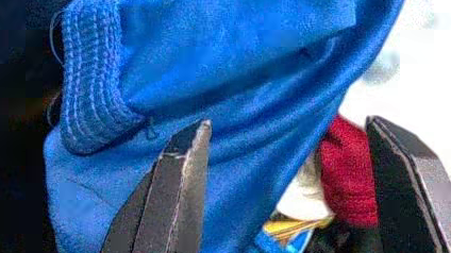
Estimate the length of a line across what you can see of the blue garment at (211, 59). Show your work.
Actual size ≈ 12.6 cm
Endpoints: (63, 26), (345, 89)
Size in pixels = √((345 − 63)² + (89 − 26)²) = 289 px
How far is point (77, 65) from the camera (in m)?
0.19
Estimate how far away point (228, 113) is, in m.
0.17
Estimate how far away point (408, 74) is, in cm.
19.4
